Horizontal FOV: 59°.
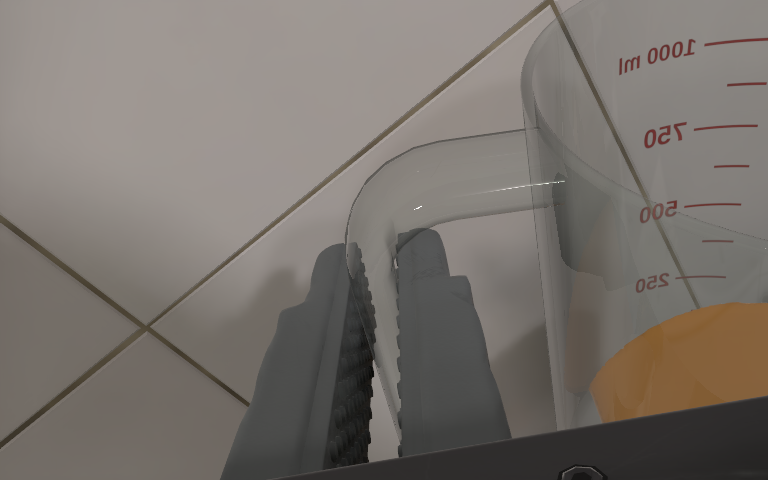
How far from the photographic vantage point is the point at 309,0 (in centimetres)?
22.6

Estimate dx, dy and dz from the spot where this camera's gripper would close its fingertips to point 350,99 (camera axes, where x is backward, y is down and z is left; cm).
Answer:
(-6.2, -6.1, 1.3)

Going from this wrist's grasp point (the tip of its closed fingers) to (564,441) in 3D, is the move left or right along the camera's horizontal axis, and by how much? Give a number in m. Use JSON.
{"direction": "right", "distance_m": 0.018}

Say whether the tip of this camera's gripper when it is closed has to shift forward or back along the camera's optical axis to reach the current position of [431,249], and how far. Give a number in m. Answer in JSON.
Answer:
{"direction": "back", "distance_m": 0.022}

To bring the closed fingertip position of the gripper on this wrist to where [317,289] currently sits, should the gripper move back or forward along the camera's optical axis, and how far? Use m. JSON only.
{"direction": "back", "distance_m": 0.031}

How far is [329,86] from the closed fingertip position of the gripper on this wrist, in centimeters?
8.9

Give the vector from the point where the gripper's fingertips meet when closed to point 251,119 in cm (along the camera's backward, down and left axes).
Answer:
(-5.3, -5.3, 4.7)

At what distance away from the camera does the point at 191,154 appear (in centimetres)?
23.8

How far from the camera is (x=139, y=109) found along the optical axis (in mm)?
225

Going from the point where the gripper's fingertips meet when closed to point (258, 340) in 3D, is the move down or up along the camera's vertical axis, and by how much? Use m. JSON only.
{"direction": "down", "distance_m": 0.032}

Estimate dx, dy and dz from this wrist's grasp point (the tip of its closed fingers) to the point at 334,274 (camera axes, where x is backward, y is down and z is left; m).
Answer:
(0.025, -0.002, 0.012)

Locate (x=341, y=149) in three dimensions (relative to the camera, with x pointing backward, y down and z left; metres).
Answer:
(-0.256, -0.034, 0.016)

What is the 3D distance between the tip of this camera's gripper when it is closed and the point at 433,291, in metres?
0.048

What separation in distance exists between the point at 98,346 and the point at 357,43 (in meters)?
0.151

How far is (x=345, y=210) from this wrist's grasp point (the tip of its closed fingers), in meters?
0.088

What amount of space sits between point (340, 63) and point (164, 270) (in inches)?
3.98

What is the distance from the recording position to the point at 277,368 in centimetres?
12.2

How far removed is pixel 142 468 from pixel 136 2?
19.6cm

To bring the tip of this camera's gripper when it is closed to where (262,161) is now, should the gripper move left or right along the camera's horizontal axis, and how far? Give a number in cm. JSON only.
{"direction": "left", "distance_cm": 4.5}

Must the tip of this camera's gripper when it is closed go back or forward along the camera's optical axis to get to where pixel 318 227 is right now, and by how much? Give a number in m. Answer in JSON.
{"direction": "forward", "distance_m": 0.083}
